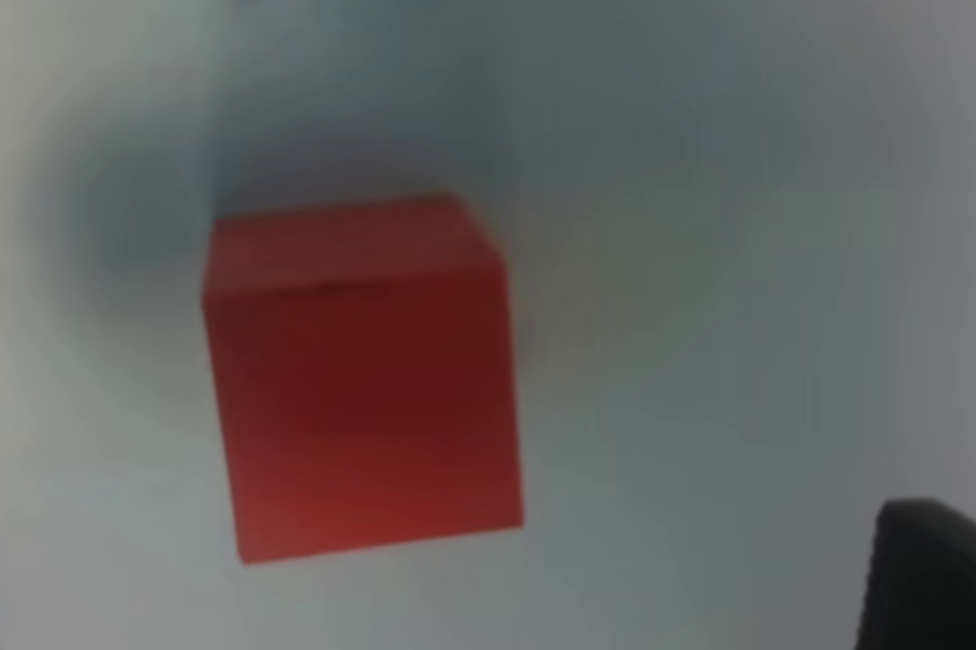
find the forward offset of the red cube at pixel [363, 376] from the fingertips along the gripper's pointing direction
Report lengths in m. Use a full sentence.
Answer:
The along-axis distance from the fingertips to the red cube at pixel [363, 376] works out to 0.038 meters.
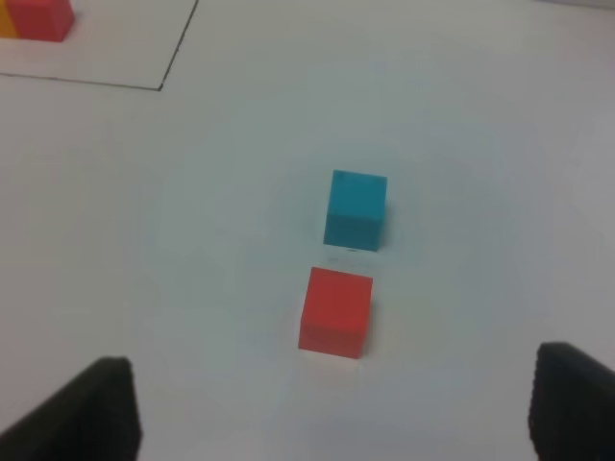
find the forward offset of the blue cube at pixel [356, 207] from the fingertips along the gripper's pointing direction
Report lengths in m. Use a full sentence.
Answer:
The along-axis distance from the fingertips to the blue cube at pixel [356, 207] works out to 0.285 meters.
